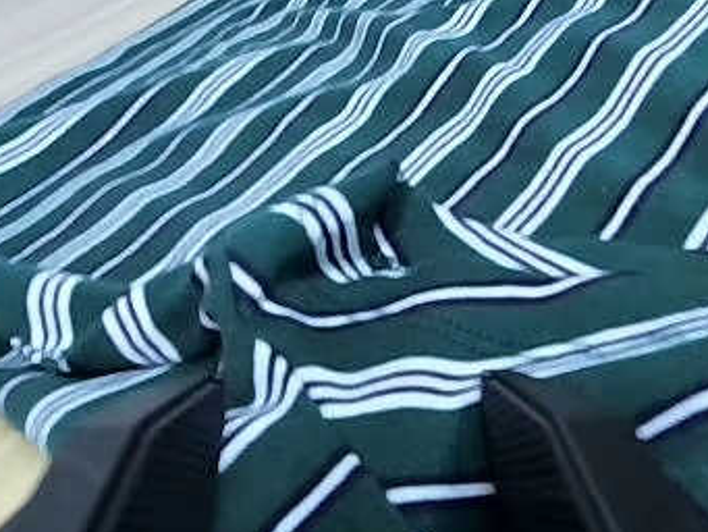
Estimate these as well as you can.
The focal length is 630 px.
Input: Calculate the distance from pixel column 57, row 82 to pixel column 1, row 248. (in centimetres) Round it.
Output: 13
Input: Given 50 cm, is pixel column 598, row 67 nearer the camera than that? (yes/no)
Output: Yes
Input: distance pixel column 324, row 530 and pixel column 598, row 67
(in centimetres) Round it.
Output: 17
